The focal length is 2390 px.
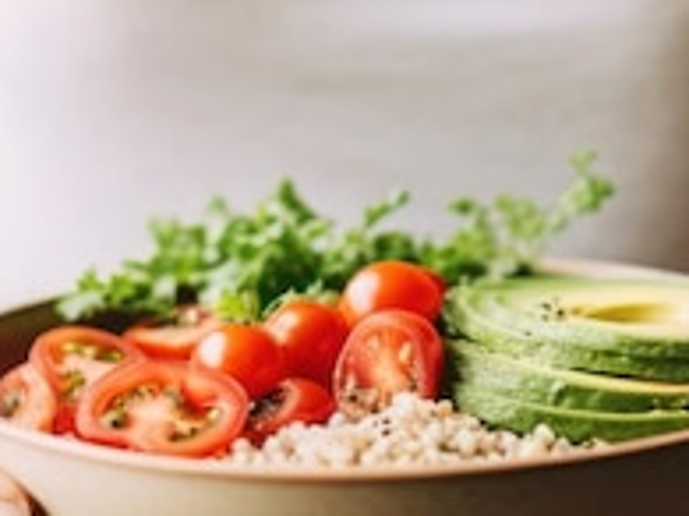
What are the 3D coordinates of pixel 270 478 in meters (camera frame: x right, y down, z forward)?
(-0.02, 0.06, 0.70)

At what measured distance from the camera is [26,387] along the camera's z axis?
803mm

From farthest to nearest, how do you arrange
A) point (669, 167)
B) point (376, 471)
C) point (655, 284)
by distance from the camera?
1. point (669, 167)
2. point (655, 284)
3. point (376, 471)

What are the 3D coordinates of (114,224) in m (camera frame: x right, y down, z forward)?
(-0.10, -0.02, 1.09)

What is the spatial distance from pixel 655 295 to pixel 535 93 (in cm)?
20

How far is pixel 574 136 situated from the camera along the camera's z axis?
1053 millimetres

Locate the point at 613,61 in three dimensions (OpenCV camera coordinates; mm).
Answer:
(118, -86, 1048)

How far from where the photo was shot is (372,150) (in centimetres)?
107

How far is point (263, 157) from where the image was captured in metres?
1.08

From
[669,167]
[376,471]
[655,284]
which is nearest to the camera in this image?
[376,471]

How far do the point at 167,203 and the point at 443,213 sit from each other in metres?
0.13

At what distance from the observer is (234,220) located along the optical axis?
90 cm

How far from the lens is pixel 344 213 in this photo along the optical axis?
107 centimetres

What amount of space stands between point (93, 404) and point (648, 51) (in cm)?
38

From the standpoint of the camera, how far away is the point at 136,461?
71 centimetres

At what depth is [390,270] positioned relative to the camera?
84cm

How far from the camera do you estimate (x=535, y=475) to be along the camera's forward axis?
27.5 inches

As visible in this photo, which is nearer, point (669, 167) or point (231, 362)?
point (231, 362)

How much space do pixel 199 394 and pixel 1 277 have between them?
0.40 meters

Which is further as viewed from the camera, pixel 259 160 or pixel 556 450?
pixel 259 160

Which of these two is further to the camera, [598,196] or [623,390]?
[598,196]

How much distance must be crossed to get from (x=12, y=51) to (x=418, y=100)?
191 mm

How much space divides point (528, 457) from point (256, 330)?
13 cm
